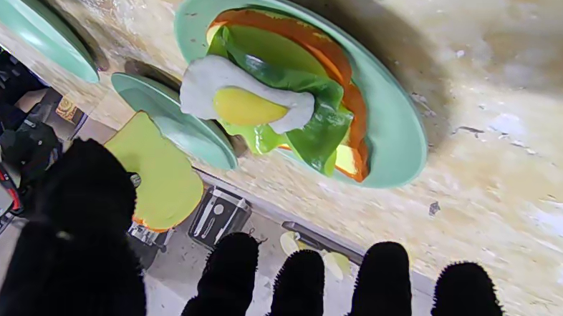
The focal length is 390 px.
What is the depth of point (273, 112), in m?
0.227
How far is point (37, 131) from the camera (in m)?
0.383
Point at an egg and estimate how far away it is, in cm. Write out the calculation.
Pixel: (223, 95)
Endpoints: (182, 81), (314, 108)
Apparent size = √((314 - 182)² + (108 - 81)²) = 135 px
Real size ≈ 7.7 cm
Depth = focal length · real size / apparent size = 390 · 7.7 / 135 = 22.2 cm
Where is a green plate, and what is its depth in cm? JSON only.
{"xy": [398, 143], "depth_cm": 23.4}
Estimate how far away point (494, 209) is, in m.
0.265
